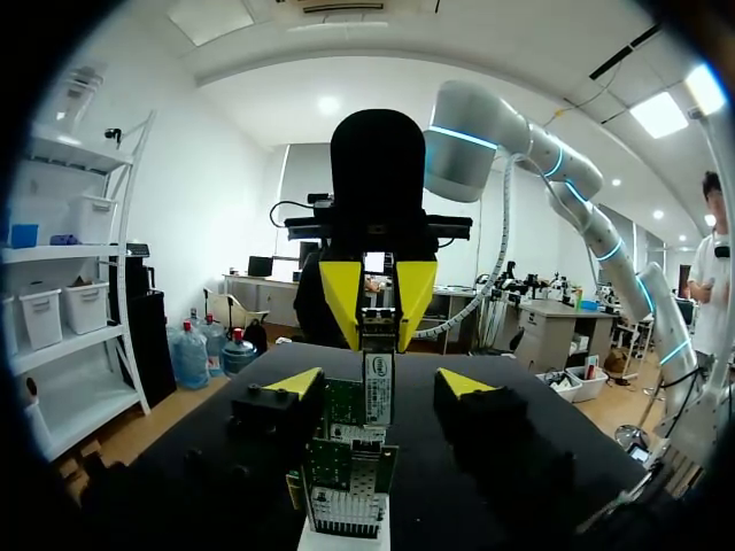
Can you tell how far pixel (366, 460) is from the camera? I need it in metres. 0.10 metres
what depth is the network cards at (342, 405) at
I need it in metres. 0.19 metres
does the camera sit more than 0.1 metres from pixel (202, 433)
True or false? true
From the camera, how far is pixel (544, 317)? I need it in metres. 1.54 metres
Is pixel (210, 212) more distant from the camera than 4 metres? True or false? false
